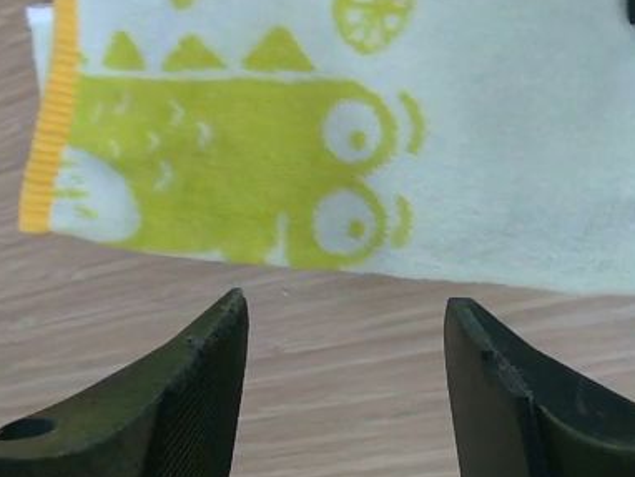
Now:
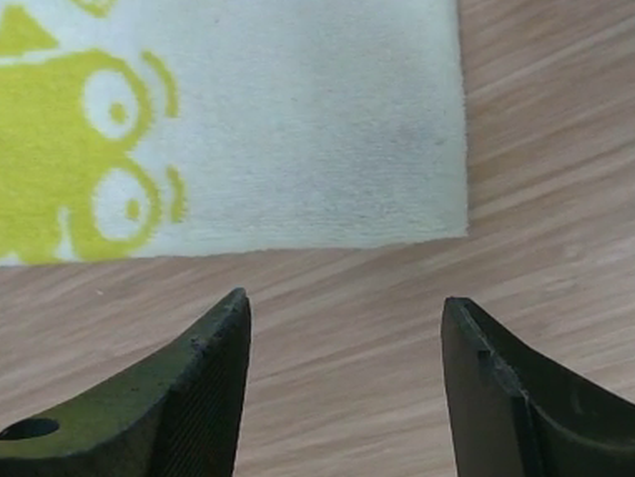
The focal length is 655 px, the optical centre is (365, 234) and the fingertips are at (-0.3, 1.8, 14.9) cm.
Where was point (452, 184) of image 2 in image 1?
out of view
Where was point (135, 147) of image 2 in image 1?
[369, 173]
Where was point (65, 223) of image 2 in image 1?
[283, 230]
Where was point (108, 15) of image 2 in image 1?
[375, 55]
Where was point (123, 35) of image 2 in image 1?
[384, 75]
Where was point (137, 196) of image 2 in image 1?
[362, 217]
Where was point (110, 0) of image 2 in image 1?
[382, 42]
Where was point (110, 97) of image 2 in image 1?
[354, 125]
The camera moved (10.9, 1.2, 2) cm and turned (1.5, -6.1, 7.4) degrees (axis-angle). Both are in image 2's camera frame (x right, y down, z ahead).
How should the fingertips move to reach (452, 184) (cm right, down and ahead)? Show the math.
In image 1: out of view, so can't triangulate
Estimated depth ~ 21.3 cm
Right of the camera = (x - centre x) * depth / focal length = (452 - 365) * 21.3 / 655 = 2.8 cm
Down from the camera = (y - centre y) * depth / focal length = (184 - 234) * 21.3 / 655 = -1.6 cm
Offset = (right, down, depth) - fingertips = (2.8, -1.6, 21.3) - (-0.3, 1.8, 14.9) = (3.1, -3.4, 6.4) cm
Between the fingers? no
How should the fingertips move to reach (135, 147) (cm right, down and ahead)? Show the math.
In image 1: (369, 173)
Lens distortion: small
Corrected for the turn = (369, 173) rotated by (-1.5, 6.1, -7.4) degrees = (432, 185)
Shift in x = 432 - 135 = 297 px
Pixels from centre = 432 - 365 = 67 px
Depth = (focal length * move right - pixels from centre * move ahead) / shift = (655 * 10.9 - 67 * 2) / 297 = (7139.5 - 134) / 297 = 7005.5 / 297 = 23.6 cm
Right of the camera = (x - centre x) * depth / focal length = (135 - 365) * 23.6 / 655 = -8.3 cm
Down from the camera = (y - centre y) * depth / focal length = (147 - 234) * 23.6 / 655 = -3.1 cm
Offset = (right, down, depth) - fingertips = (-8.3, -3.1, 23.6) - (-0.3, 1.8, 14.9) = (-8.0, -4.9, 8.7) cm
Between the fingers? no
